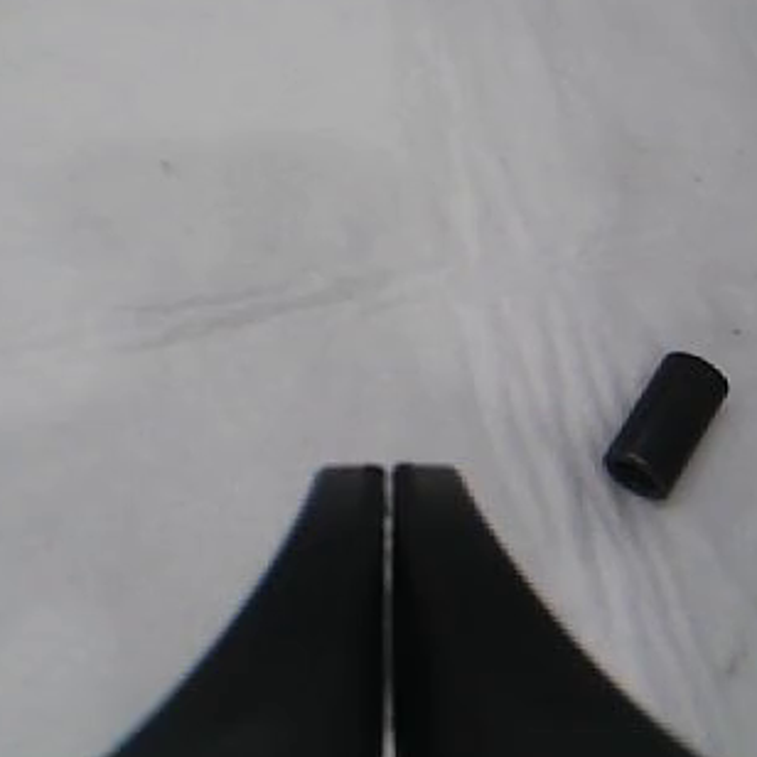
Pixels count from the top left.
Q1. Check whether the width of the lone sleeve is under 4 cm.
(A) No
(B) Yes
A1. B

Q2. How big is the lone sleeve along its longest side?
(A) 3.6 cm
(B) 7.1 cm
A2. A

